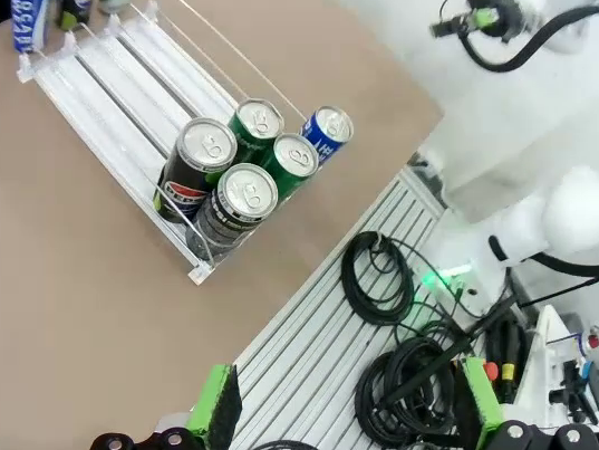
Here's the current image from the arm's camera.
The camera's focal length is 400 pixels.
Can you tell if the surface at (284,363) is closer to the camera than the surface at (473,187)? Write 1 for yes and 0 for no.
1
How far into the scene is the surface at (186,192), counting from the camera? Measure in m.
roughly 0.383 m
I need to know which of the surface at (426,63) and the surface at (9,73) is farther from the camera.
the surface at (426,63)
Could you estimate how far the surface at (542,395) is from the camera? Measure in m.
roughly 0.774 m
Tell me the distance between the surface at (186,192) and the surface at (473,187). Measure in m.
roughly 1.861 m
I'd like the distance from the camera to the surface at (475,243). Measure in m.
roughly 0.771 m
